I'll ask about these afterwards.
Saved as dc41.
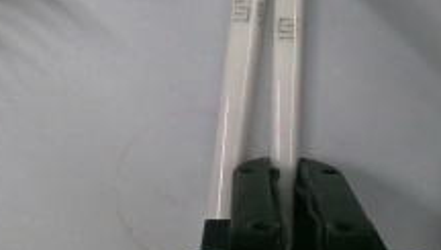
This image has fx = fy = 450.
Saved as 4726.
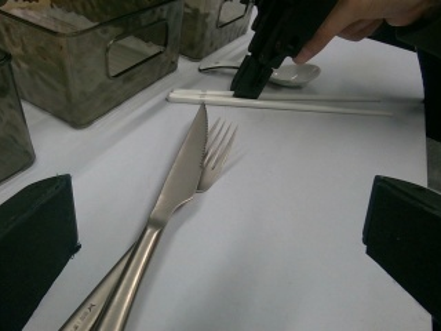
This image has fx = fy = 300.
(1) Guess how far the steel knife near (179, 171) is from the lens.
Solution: about 20.4 cm
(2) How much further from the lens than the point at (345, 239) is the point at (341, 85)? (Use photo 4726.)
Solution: about 16.7 cm
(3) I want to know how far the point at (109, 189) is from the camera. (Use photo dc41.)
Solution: about 11.2 cm
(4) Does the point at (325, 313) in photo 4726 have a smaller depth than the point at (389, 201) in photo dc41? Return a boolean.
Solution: false
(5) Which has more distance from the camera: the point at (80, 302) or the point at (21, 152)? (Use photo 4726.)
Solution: the point at (21, 152)
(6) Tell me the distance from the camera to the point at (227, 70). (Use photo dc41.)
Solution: about 11.0 cm
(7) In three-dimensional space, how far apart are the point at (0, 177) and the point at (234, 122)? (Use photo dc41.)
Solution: about 6.2 cm
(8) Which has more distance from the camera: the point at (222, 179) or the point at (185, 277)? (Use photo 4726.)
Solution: the point at (222, 179)
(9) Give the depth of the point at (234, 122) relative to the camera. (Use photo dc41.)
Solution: about 10.8 cm
